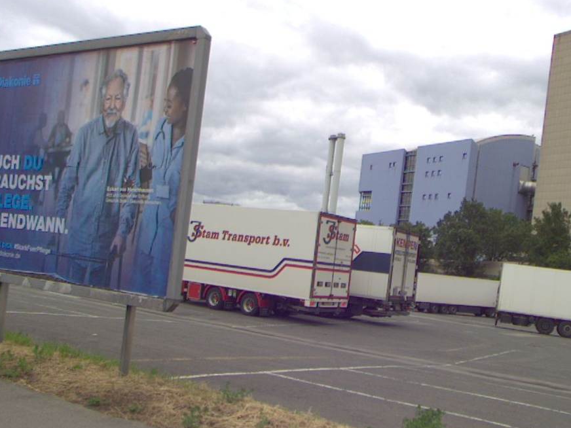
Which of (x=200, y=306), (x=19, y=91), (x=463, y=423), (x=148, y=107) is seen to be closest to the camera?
(x=148, y=107)

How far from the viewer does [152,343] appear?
1206 cm

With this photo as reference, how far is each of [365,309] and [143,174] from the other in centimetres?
2128

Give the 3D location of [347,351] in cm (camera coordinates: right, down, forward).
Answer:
(167, 357, 1698)

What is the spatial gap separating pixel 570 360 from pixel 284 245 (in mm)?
10667

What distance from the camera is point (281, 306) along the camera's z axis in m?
24.2

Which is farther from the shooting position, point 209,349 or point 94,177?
point 209,349

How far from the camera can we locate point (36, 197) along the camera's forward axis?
7.92m

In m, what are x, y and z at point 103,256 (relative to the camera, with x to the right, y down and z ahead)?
(-1.96, 0.46, 7.10)

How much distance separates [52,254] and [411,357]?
487 inches

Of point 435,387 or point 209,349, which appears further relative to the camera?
point 209,349

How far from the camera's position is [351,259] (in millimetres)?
24538

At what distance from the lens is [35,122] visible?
8073 millimetres

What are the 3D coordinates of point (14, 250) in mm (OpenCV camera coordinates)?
(-3248, 448, 7997)

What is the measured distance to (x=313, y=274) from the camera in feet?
74.9

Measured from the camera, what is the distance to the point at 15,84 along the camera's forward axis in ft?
27.6

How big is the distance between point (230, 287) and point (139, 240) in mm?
18484

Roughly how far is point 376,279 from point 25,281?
64.4 ft

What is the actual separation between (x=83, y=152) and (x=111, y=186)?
23.9 inches

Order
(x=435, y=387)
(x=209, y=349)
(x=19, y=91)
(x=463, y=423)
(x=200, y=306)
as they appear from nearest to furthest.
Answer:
(x=463, y=423) < (x=19, y=91) < (x=435, y=387) < (x=209, y=349) < (x=200, y=306)

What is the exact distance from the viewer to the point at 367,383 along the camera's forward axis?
34.1 feet

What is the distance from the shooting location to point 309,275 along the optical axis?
2294cm

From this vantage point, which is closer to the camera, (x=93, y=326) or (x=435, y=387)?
(x=435, y=387)
